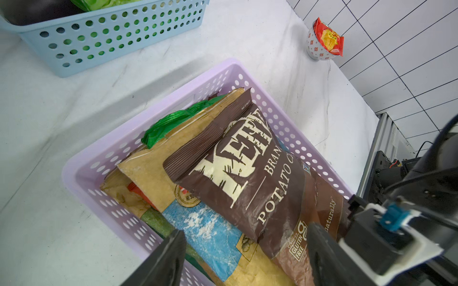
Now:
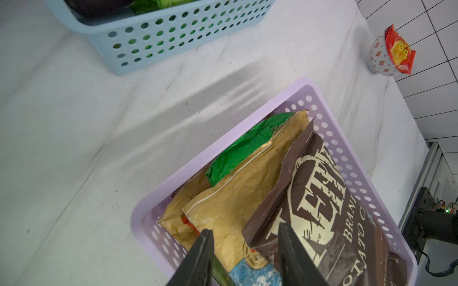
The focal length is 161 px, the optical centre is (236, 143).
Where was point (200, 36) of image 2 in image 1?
[138, 39]
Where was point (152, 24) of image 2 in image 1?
[82, 25]
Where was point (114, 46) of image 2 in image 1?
[49, 46]
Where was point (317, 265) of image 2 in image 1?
[239, 193]
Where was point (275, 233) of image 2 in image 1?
[198, 169]
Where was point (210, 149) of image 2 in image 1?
[142, 117]
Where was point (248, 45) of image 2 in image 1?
[190, 46]
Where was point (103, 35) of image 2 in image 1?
[35, 35]
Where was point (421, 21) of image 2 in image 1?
[345, 14]
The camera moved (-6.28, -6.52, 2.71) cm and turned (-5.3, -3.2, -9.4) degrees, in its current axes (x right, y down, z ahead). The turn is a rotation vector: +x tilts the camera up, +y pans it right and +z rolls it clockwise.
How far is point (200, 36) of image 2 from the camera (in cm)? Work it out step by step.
Same point in image 1: (138, 39)
Lens distortion: small, but non-square pixels can throw off triangulation
Depth by eye ~ 22.8 cm
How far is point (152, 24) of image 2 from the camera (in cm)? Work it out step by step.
Same point in image 1: (82, 25)
Lens distortion: small, but non-square pixels can throw off triangulation
Depth by eye ~ 15.5 cm
